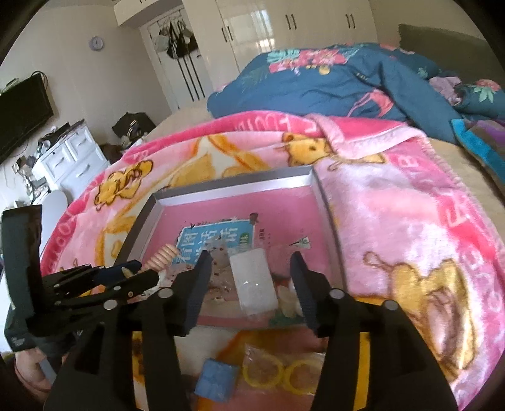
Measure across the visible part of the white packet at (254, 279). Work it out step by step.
Actual size ≈ 4.0 cm
Edges: (234, 284), (271, 275)
Apparent size = sqrt((271 - 234)^2 + (284 - 275)^2) = 38 px
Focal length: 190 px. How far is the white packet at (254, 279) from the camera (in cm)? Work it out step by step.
Distance = focal length * actual size / apparent size = 190 * 4.0 / 38 = 20.0 cm
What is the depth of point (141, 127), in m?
1.757
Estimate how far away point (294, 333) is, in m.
0.162
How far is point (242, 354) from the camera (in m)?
0.156
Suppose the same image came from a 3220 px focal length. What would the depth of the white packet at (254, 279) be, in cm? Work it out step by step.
Distance = focal length * actual size / apparent size = 3220 * 4.0 / 38 = 338.9 cm
